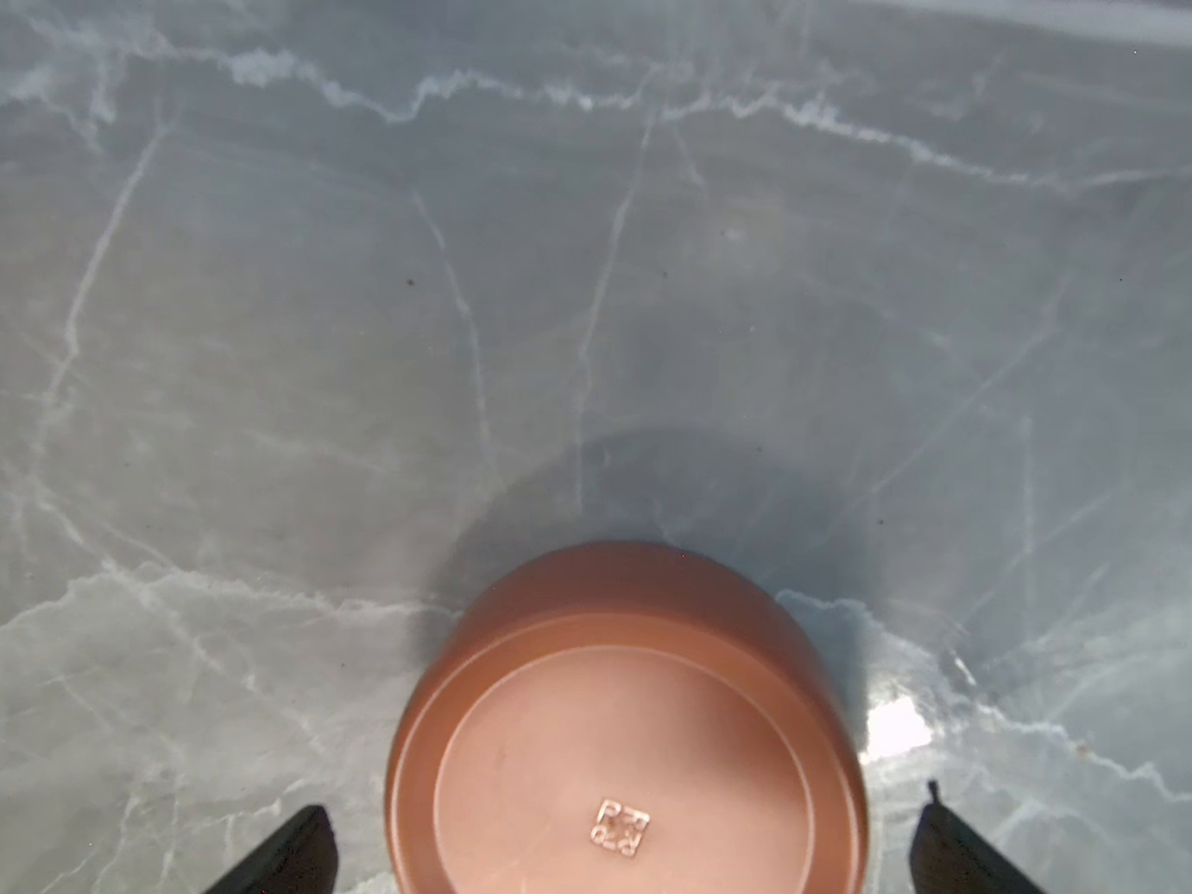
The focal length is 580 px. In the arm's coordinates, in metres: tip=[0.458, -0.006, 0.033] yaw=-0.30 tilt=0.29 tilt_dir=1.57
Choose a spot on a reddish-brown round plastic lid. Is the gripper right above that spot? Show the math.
Reddish-brown round plastic lid: at (625, 789)
Spot straight below the gripper: (628, 824)
Offset right in the picture ≈ 0.000 m
Offset up in the picture ≈ 0.006 m
Picture right, in the arm's axes = (cos(yaw), sin(yaw)) = (cos(-0.30), sin(-0.30)) = (0.955, -0.296)
Picture up, in the arm's axes = (-sin(yaw), cos(yaw)) = (0.296, 0.955)
Move = offset right * picture right + offset up * picture up = 0.000 * (0.955, -0.296) + 0.006 * (0.296, 0.955) = (0.002, 0.006) m
Goal = tip + move = (0.458, -0.006) + (0.002, 0.006) = (0.460, 0.000) m
Distance to move = sqrt(0.002^2 + 0.006^2) = 0.006 m
Lined up (within 0.02 m)? 0.006 < 0.02, so yes
